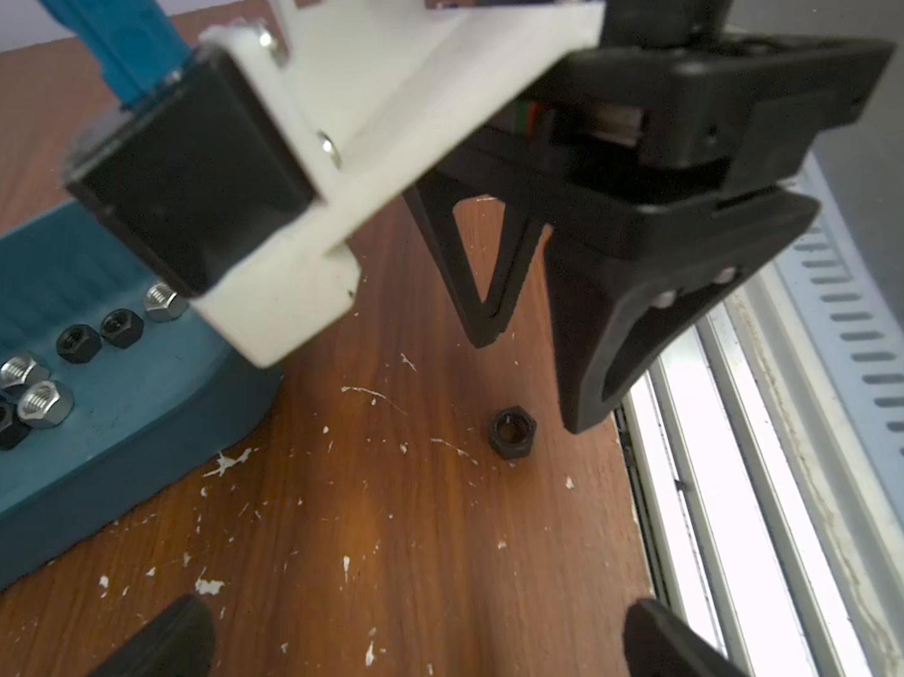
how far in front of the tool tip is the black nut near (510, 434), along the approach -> 109 mm from the fingertips.
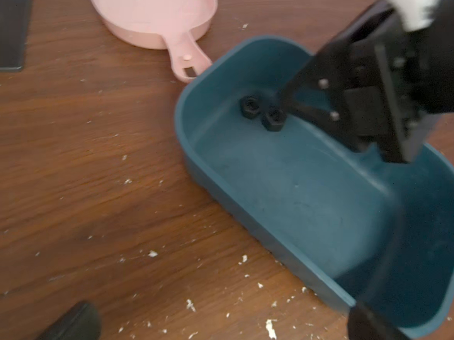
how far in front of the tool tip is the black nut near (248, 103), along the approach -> 226 mm from the fingertips.
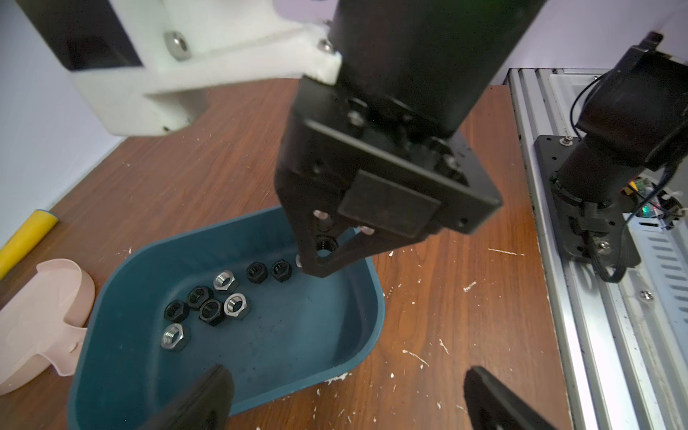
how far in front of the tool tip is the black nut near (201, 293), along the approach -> 152 mm from the fingertips.
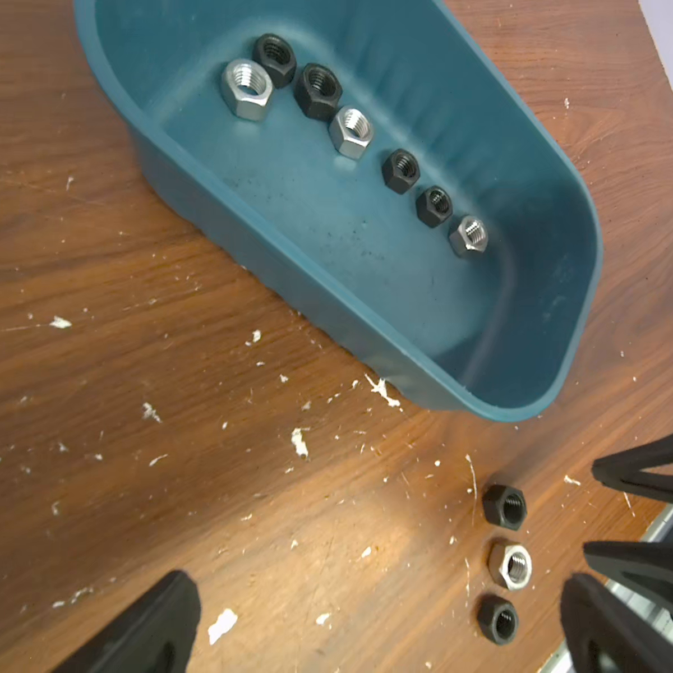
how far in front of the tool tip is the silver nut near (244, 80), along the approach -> 187 mm from the fingertips.
